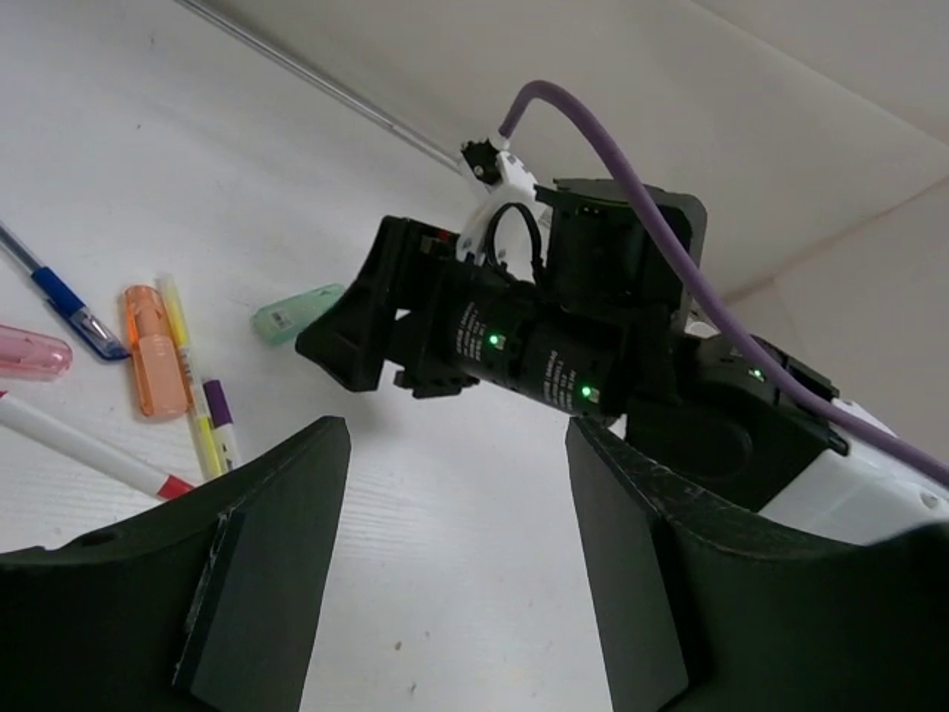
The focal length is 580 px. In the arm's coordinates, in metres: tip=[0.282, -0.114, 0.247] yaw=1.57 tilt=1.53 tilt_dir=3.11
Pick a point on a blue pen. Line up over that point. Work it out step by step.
Blue pen: pixel (67, 304)
Where the gripper would land: (171, 604)
Error right in the picture ≈ -0.102 m
Error up in the picture ≈ 0.141 m
Picture right, in the arm's axes = (cos(yaw), sin(yaw)) = (cos(1.57), sin(1.57)) = (0.001, 1.000)
Picture up, in the arm's axes = (-sin(yaw), cos(yaw)) = (-1.000, 0.001)
Move = error right × picture right + error up × picture up = -0.102 × (0.001, 1.000) + 0.141 × (-1.000, 0.001) = (-0.141, -0.102) m
New position = tip + move = (0.282, -0.114) + (-0.141, -0.102) = (0.141, -0.216) m
Distance to move = √((-0.141)² + (-0.102)²) = 0.174 m
Lined up before the move (within 0.02 m)? 0.174 ≥ 0.02, so no
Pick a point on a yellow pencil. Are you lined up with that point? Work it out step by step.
Yellow pencil: pixel (199, 411)
Where the gripper would land: (171, 604)
Error right in the picture ≈ -0.018 m (measured in the arm's xy plane; from this camera angle, the point appears right of the landing spot)
Error up in the picture ≈ 0.106 m
Picture right, in the arm's axes = (cos(yaw), sin(yaw)) = (cos(1.57), sin(1.57)) = (0.001, 1.000)
Picture up, in the arm's axes = (-sin(yaw), cos(yaw)) = (-1.000, 0.001)
Move = error right × picture right + error up × picture up = -0.018 × (0.001, 1.000) + 0.106 × (-1.000, 0.001) = (-0.106, -0.018) m
New position = tip + move = (0.282, -0.114) + (-0.106, -0.018) = (0.176, -0.132) m
Distance to move = √((-0.106)² + (-0.018)²) = 0.108 m
Lined up (within 0.02 m)? 0.108 ≥ 0.02, so no
